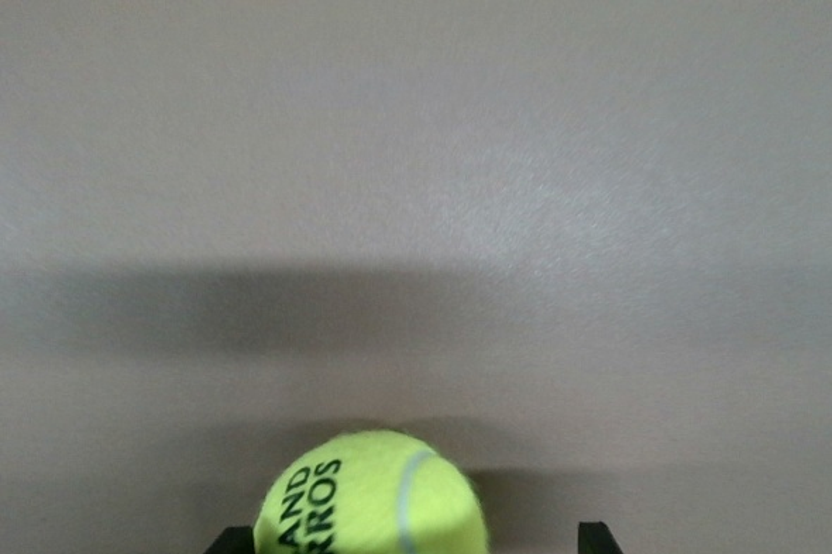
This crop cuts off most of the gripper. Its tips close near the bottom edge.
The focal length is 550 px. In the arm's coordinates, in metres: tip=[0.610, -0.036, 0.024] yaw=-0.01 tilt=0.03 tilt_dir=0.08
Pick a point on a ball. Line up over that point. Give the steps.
Ball: at (371, 539)
Spot straight below the gripper: (418, 539)
Error right in the picture ≈ -0.010 m
Error up in the picture ≈ 0.014 m
Picture right, in the arm's axes = (cos(yaw), sin(yaw)) = (cos(-0.01), sin(-0.01)) = (1.000, -0.010)
Picture up, in the arm's axes = (-sin(yaw), cos(yaw)) = (0.010, 1.000)
Move = error right × picture right + error up × picture up = -0.010 × (1.000, -0.010) + 0.014 × (0.010, 1.000) = (-0.010, 0.014) m
Target = tip + move = (0.610, -0.036) + (-0.010, 0.014) = (0.600, -0.022) m
Distance to move = √((-0.010)² + 0.014²) = 0.017 m
Lined up before the move (within 0.02 m)? 0.017 < 0.02, so yes
